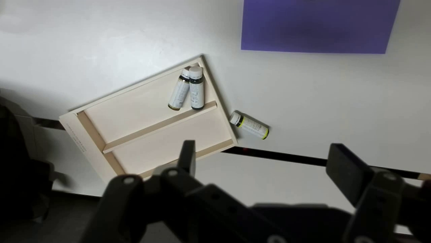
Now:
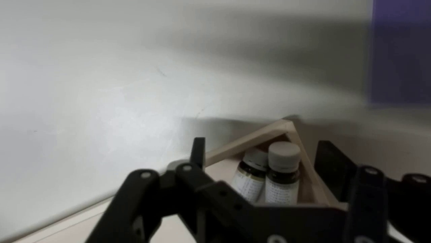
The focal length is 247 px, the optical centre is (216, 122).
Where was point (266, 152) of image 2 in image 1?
[188, 70]
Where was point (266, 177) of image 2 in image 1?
[189, 82]
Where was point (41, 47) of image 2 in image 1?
[82, 15]
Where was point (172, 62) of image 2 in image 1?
[147, 25]
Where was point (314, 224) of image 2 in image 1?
on the gripper
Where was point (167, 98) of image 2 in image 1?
[145, 43]
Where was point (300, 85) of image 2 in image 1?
[208, 39]
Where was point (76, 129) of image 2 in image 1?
[102, 57]
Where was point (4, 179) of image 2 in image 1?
[69, 80]
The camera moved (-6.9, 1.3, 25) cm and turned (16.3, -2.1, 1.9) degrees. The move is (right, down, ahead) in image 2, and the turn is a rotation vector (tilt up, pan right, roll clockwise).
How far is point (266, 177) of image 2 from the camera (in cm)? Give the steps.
Match in image 1: (189, 82)
Lens distortion: small
Corrected for the turn = (189, 82) rotated by (-16.3, 2.1, -1.9) degrees = (198, 154)
Parallax in x = 198 - 266 = -68 px
Pixels from centre = 198 - 216 = -18 px
Depth = (focal length * move right - pixels from centre * move ahead) / parallax = (247 * (-6.9) - (-18) * 25) / (-68) = (-1704.3 - (-450)) / (-68) = -1254.3 / (-68) = 18.4 cm
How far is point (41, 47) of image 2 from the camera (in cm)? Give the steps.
Match in image 1: (82, 15)
Lens distortion: small
Corrected for the turn = (82, 15) rotated by (-16.3, 2.1, -1.9) degrees = (101, 96)
Parallax in x = 101 - 41 = 60 px
Pixels from centre = 101 - 216 = -115 px
Depth = (focal length * move right - pixels from centre * move ahead) / parallax = (247 * (-6.9) - (-115) * 25) / 60 = (-1704.3 - (-2875)) / 60 = 1170.7 / 60 = 19.5 cm
